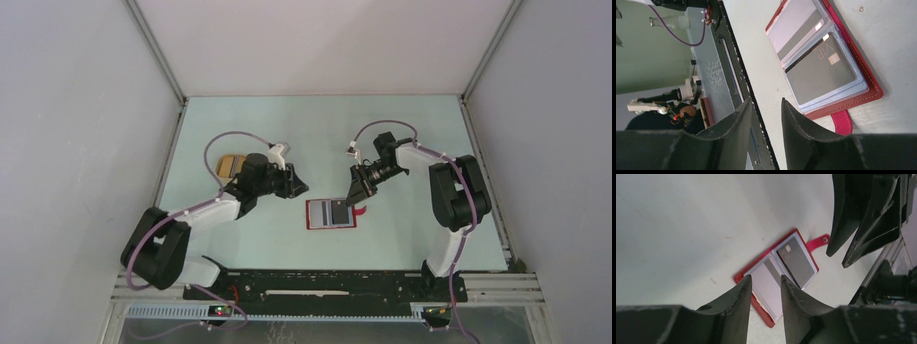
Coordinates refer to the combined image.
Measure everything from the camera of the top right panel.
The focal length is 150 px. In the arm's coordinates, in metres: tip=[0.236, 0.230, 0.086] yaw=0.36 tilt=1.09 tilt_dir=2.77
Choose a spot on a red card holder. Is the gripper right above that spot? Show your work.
Red card holder: at (869, 87)
Where the gripper would land: (810, 91)
Offset right in the picture ~ 0.061 m
Offset up in the picture ~ 0.019 m
Picture right, in the arm's axes = (cos(yaw), sin(yaw)) = (cos(0.36), sin(0.36)) = (0.936, 0.352)
Picture up, in the arm's axes = (-sin(yaw), cos(yaw)) = (-0.352, 0.936)
Move = offset right * picture right + offset up * picture up = 0.061 * (0.936, 0.352) + 0.019 * (-0.352, 0.936) = (0.050, 0.039) m
Goal = tip + move = (0.236, 0.230) + (0.050, 0.039) = (0.286, 0.269) m
Distance to move = sqrt(0.050**2 + 0.039**2) = 0.063 m
Lined up (within 0.02 m)? 0.063 >= 0.02, so no
